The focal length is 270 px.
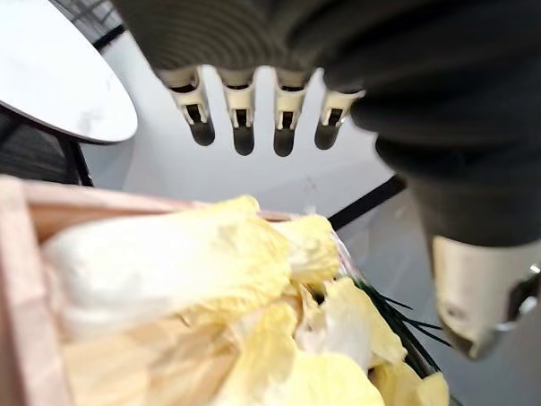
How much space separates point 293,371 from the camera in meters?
0.184

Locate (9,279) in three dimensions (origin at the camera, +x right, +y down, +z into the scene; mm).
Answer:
(-121, 35, 124)

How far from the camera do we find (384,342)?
0.335 m

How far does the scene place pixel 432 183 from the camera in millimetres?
65

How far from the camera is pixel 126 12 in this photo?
6.3 cm

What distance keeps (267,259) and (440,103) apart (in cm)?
22.0

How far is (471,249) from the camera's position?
0.231 feet

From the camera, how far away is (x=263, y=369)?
0.599 ft

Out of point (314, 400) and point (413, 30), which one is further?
point (314, 400)

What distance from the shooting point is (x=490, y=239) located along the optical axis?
6.7cm

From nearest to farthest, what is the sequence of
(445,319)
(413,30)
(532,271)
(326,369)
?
(413,30)
(532,271)
(445,319)
(326,369)

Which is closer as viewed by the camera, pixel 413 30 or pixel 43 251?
pixel 413 30

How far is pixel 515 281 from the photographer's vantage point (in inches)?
2.82

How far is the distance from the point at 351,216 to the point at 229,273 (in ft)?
1.882

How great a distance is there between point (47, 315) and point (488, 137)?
0.582 ft

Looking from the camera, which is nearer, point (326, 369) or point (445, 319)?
point (445, 319)

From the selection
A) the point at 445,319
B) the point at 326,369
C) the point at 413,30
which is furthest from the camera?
the point at 326,369

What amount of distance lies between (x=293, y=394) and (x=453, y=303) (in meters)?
0.137

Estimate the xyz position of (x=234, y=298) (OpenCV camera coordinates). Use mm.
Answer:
(-32, 84, 234)

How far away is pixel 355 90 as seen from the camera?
7.3 centimetres

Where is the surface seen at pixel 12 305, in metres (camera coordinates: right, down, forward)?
(-0.115, 0.046, 0.119)

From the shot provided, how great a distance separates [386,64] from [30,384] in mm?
166

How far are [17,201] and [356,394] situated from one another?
0.833 feet
